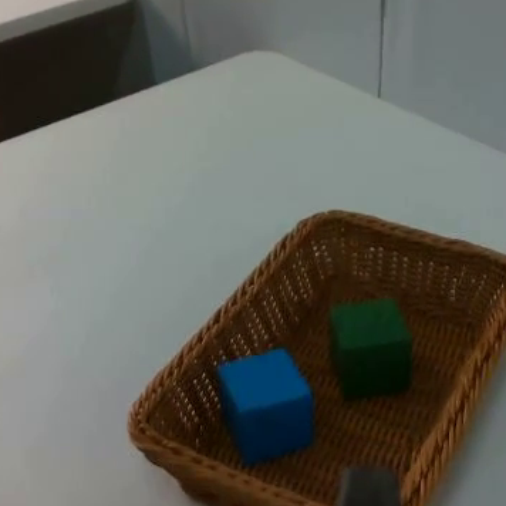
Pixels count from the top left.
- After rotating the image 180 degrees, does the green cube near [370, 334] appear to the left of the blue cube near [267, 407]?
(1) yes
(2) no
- 1
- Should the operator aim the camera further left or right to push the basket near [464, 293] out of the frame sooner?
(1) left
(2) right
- 1
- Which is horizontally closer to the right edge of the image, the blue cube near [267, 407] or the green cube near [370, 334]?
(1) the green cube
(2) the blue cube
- 1
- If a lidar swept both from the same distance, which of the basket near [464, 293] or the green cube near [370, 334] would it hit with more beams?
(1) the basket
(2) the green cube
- 1
